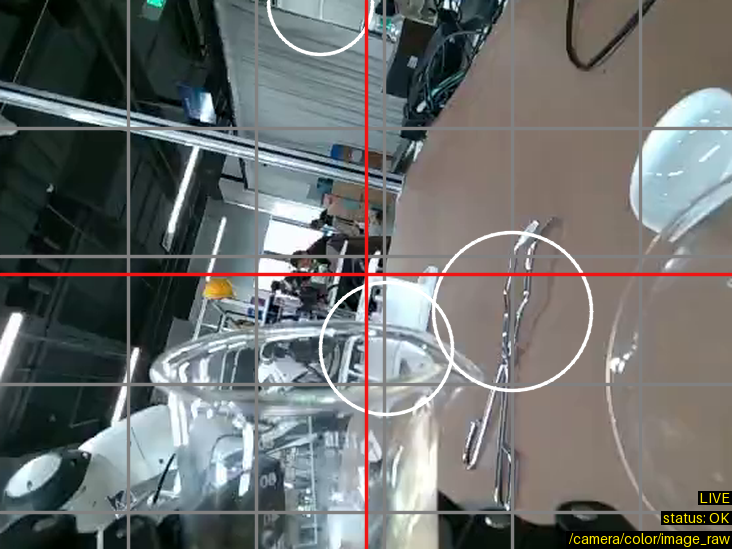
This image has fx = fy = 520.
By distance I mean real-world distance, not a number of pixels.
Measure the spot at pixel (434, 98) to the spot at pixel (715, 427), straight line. around 904 mm
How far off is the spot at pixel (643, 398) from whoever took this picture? around 260 mm
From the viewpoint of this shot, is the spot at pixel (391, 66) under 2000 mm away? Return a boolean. true
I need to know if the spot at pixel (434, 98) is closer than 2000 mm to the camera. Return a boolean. true
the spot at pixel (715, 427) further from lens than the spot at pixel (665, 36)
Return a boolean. false
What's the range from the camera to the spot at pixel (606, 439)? around 285 mm
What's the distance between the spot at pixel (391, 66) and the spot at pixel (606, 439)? around 1116 mm
